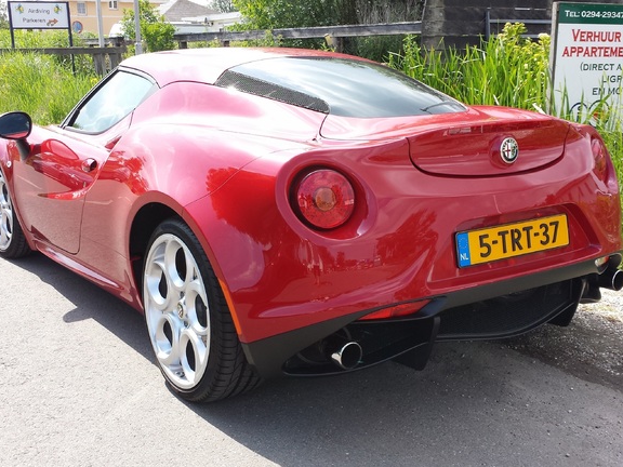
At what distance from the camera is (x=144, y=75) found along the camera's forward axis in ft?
12.1

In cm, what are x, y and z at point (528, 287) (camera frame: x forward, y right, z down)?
(274, 81, 20)

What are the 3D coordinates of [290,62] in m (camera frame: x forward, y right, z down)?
(3.47, -0.10, -0.81)

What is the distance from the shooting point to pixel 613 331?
360cm

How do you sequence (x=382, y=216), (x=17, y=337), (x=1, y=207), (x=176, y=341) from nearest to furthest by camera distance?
1. (x=382, y=216)
2. (x=176, y=341)
3. (x=17, y=337)
4. (x=1, y=207)

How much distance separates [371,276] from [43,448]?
135cm

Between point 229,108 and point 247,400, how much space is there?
47.9 inches

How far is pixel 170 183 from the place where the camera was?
9.22ft

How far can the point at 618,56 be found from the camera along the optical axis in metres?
5.48

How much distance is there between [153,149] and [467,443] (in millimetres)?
1692

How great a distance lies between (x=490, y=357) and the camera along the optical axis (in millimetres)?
3340

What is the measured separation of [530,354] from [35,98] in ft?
36.0

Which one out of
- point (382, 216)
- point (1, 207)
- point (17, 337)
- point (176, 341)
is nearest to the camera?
point (382, 216)

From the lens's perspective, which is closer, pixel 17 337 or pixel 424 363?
pixel 424 363

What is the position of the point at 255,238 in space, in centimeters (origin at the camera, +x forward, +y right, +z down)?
(243, -18, 2)

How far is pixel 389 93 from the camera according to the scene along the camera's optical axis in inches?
129

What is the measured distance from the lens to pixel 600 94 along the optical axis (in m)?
5.40

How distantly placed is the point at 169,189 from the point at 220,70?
2.62ft

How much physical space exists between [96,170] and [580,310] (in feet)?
8.44

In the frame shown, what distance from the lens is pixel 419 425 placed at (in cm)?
275

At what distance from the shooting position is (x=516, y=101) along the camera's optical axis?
5641mm

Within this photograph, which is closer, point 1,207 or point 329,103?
point 329,103

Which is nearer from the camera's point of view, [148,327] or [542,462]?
[542,462]
